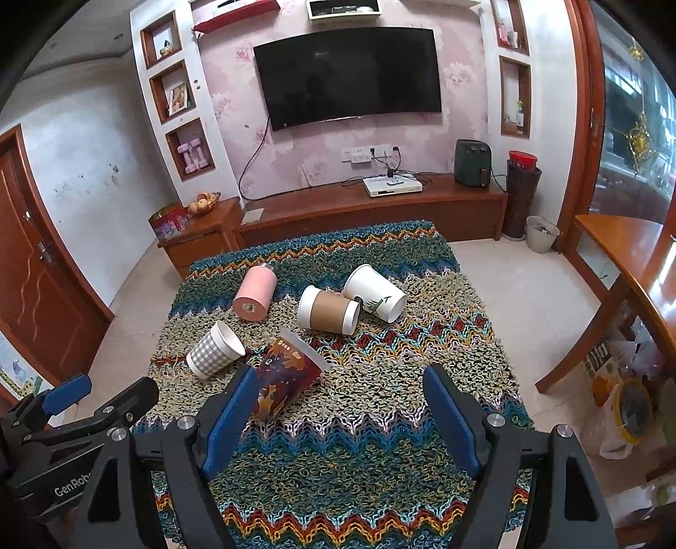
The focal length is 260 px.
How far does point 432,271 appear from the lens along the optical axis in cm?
48.7

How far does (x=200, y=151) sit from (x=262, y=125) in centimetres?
45.0

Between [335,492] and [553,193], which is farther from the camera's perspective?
[553,193]

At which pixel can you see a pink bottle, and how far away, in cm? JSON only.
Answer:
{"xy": [254, 292], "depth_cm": 43.7}

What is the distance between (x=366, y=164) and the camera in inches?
61.87

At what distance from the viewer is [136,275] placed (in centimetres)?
194.8

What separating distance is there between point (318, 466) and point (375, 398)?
11.9 centimetres

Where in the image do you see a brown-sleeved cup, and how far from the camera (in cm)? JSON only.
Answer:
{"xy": [330, 312], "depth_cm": 38.2}

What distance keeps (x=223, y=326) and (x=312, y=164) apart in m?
1.47

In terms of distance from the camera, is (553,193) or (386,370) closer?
(386,370)

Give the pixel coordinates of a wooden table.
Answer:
[625,270]

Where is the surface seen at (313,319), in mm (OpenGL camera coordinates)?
(-42, -31, -386)

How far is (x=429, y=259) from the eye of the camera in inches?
20.12

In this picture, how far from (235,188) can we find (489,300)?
168.9 centimetres

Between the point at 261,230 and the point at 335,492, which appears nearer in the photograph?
the point at 335,492

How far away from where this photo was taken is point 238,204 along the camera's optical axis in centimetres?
150.3

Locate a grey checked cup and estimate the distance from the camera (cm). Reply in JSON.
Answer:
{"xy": [213, 353], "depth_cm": 35.8}

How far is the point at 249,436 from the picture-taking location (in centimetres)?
31.4

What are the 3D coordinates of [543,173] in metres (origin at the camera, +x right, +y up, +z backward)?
(1.460, 0.907, -1.311)

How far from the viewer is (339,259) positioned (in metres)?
0.55

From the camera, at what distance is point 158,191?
231.4cm
